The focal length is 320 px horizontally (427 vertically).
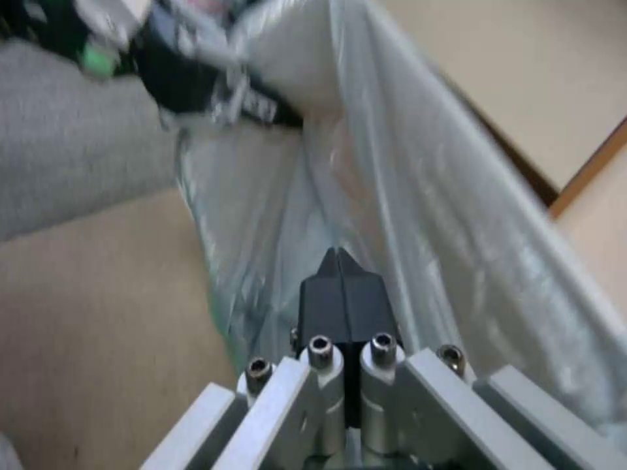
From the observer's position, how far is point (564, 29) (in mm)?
330

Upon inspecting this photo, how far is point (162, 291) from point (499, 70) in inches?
20.30

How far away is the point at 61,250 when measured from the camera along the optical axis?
46.1 cm

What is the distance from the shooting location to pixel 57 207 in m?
0.492

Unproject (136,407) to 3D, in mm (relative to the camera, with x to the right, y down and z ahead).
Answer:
(-227, 162, 393)

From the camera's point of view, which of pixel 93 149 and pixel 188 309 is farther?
pixel 93 149

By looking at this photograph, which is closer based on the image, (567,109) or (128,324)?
(567,109)

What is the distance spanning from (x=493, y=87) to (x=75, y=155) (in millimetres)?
669

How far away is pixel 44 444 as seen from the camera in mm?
359

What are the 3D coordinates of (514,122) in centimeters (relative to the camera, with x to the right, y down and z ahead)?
(25.1, -10.7, 39.3)

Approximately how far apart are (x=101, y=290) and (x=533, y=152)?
597 millimetres

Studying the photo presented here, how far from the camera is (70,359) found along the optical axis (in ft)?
1.320

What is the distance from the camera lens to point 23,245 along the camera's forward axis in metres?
0.452

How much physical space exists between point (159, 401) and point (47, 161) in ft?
1.253

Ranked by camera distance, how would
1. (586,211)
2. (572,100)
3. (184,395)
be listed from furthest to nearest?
(586,211) > (184,395) > (572,100)

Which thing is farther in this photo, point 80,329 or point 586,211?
point 586,211

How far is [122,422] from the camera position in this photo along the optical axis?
38.3 cm

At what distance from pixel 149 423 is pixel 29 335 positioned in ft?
0.606

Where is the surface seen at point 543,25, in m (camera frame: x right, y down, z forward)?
(0.251, -0.173, 0.343)

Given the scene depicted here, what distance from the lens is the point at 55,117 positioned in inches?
22.62

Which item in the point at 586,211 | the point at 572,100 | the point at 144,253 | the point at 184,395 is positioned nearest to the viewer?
the point at 572,100

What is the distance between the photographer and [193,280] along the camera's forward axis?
497 mm

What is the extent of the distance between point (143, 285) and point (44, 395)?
0.147 metres
